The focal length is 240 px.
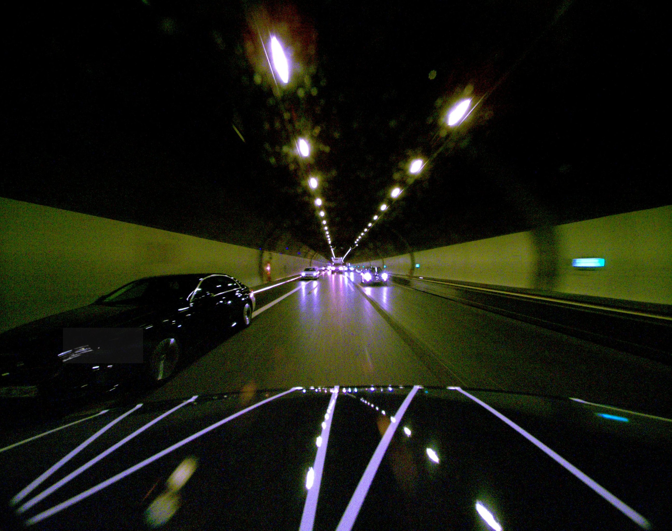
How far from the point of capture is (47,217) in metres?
5.45

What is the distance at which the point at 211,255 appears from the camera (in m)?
12.8

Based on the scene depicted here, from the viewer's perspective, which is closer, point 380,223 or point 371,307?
point 371,307

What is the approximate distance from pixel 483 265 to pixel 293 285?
47.5ft

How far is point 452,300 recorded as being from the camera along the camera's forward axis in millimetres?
9504

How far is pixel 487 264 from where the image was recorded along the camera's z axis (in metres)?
15.8

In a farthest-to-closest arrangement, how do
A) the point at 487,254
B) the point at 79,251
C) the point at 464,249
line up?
the point at 464,249 > the point at 487,254 > the point at 79,251

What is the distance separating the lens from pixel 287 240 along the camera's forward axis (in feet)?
88.9

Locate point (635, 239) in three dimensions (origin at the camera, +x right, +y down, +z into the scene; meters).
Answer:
(9.95, -0.94, 7.88)

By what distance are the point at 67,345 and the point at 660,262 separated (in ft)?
45.8

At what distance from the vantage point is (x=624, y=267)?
8.26m

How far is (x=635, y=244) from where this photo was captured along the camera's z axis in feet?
25.9

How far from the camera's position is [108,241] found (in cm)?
700

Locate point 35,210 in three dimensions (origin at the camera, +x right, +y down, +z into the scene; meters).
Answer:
(-6.68, -1.26, 5.22)

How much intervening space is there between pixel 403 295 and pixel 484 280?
7648mm

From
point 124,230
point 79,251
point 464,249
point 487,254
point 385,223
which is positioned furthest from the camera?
point 385,223

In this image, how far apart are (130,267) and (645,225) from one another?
16736 mm

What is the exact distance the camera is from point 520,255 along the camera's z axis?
12.9m

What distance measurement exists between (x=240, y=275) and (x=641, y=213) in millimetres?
18787

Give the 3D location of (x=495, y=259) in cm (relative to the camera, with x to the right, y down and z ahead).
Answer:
(1004, -53, 1497)

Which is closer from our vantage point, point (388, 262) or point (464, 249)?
point (464, 249)

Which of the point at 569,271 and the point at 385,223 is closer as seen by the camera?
the point at 569,271

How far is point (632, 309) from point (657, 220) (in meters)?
2.99
